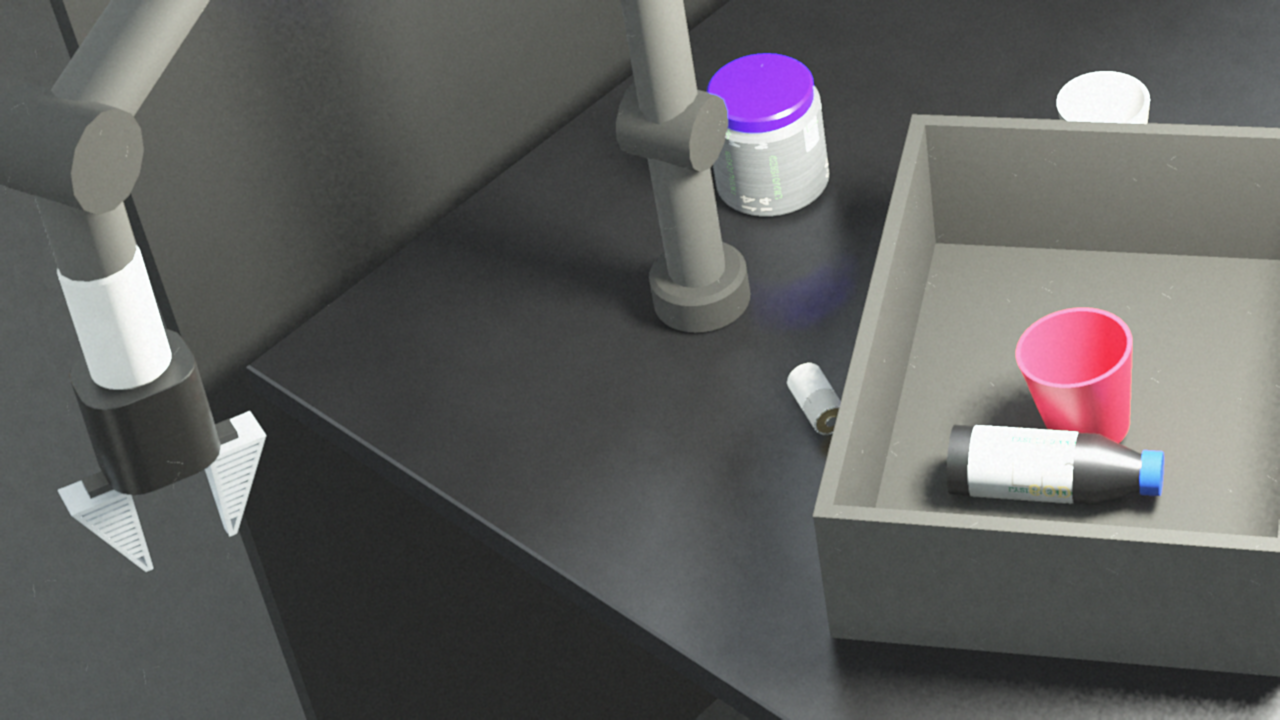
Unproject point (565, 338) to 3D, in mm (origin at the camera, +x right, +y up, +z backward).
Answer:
(-56, 16, -2106)

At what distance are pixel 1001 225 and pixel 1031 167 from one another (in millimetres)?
64

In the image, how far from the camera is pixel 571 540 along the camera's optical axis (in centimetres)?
195.6

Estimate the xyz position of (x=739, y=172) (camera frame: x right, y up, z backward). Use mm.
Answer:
(76, 144, -2141)

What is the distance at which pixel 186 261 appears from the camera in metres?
2.137

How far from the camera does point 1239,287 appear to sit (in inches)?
80.26

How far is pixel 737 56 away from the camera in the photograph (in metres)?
2.322

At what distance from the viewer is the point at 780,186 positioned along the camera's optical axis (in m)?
2.144

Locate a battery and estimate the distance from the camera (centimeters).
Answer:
(815, 397), 198.7 centimeters

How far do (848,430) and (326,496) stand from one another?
0.684 metres

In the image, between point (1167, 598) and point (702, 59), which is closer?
point (1167, 598)

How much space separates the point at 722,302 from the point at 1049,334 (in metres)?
0.263

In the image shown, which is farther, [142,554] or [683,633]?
[683,633]

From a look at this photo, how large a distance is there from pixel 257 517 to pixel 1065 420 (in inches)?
29.33

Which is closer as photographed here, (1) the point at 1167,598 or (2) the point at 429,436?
(1) the point at 1167,598

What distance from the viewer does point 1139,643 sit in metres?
1.793

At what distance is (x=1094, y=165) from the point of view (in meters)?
2.029

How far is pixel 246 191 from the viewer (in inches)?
84.72

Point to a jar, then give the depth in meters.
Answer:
[770,136], 2.113 meters
